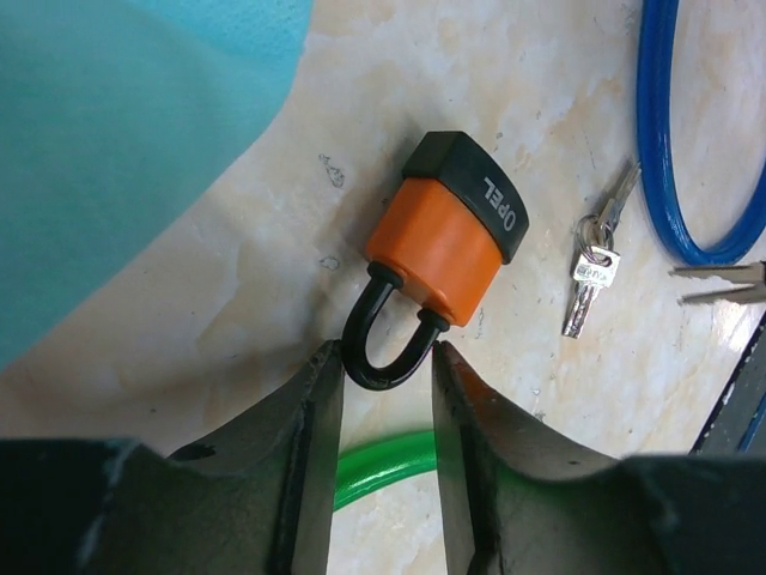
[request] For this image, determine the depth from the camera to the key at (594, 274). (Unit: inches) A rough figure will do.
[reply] Somewhere near 9 inches.
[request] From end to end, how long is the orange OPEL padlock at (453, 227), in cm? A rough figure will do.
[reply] Maybe 7 centimetres.
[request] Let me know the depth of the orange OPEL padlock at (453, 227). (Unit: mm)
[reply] It's about 143 millimetres away.
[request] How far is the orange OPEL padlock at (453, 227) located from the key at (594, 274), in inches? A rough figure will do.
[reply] Looks like 4 inches.
